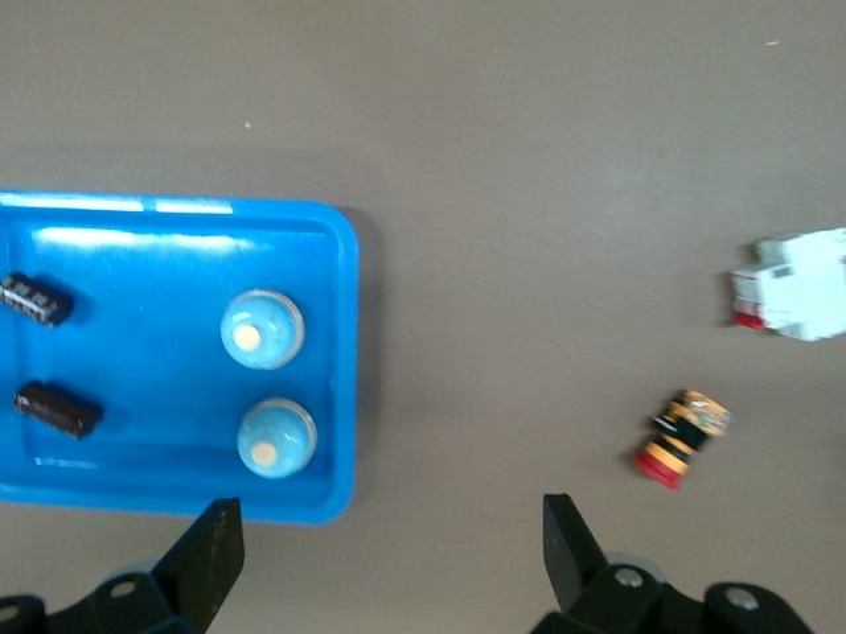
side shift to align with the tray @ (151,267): Left by 0.22 metres
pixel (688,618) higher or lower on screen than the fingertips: Lower
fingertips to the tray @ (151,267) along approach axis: 0.28 metres
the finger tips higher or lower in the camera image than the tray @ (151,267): Lower
